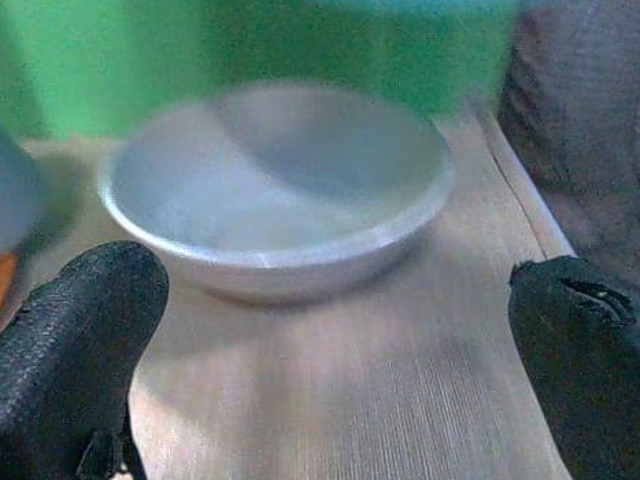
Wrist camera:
What's the distance from my viewpoint to point x=119, y=417? Reply in plain English.

Roughly 8.0 cm from the viewpoint.

How far off is the white bowl located at x=277, y=195 from whoever took this picture? Reply in plain English.

Its depth is about 31.4 cm.

Which is nearest the camera out of point x=132, y=82 and point x=21, y=287? Reply in plain English.

Point x=21, y=287 is closer to the camera.

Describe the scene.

A pale, empty-looking bowl sits on a light wood-look surface, with a dark gripper finger on either side of the view. Something bright green stands behind it, and dark grey fabric is visible on the right. The picture is grainy and a little blurry.

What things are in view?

In view are a bowl, a light wood-look surface, two dark gripper fingers, something bright green behind, dark grey fabric on the right and part of a greyish object on the left.

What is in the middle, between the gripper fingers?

It is a shallow, round bowl that looks white or silvery.

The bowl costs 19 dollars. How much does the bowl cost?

19 dollars

